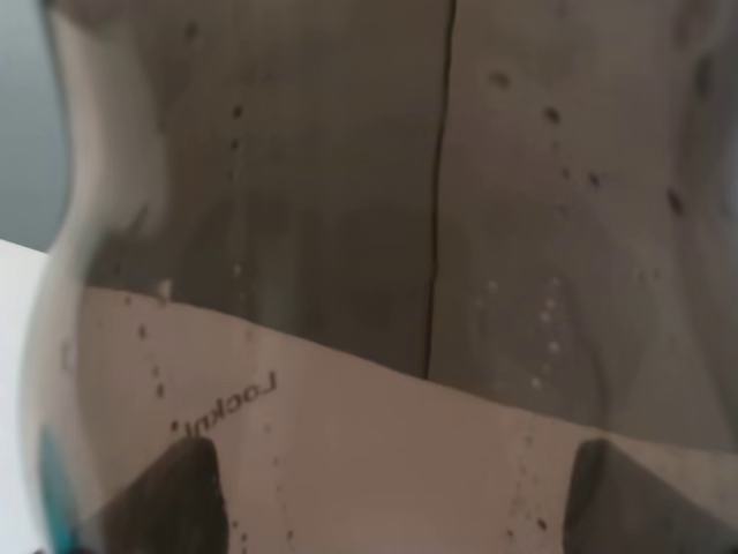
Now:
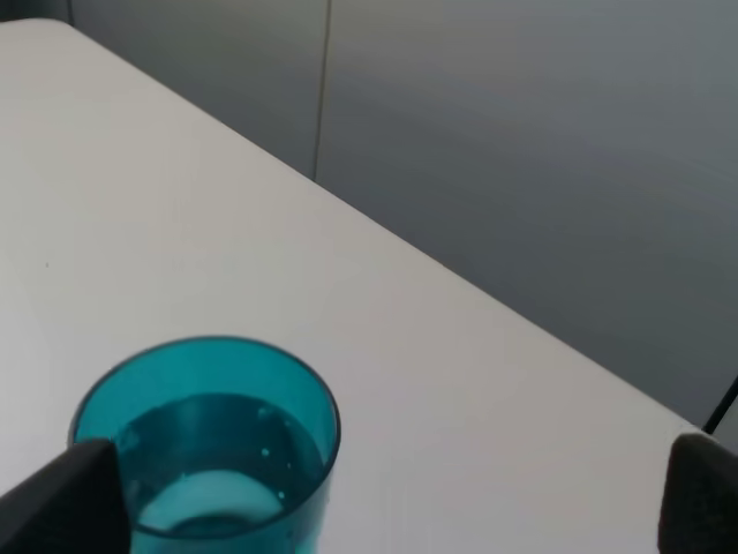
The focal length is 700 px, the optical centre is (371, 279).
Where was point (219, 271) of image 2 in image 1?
out of view
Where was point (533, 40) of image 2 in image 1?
out of view
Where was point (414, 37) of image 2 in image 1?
out of view
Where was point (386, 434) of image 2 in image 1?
out of view
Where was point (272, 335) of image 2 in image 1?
out of view
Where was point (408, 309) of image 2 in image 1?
out of view
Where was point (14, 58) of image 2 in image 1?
out of view
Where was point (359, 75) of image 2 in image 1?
out of view
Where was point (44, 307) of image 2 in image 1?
out of view
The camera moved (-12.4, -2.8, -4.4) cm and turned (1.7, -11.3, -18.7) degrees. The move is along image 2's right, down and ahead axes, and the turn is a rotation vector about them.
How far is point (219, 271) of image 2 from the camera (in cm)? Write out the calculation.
In image 1: out of view, so can't triangulate
Depth by eye ≈ 36.0 cm
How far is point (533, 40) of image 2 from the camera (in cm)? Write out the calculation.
In image 1: out of view, so can't triangulate
Depth by eye ≈ 42.8 cm
